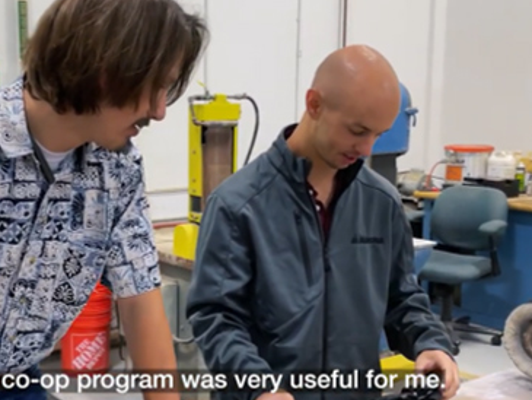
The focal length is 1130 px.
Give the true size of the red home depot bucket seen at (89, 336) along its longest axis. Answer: 0.34 meters
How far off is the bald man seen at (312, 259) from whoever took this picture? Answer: 2.50 meters
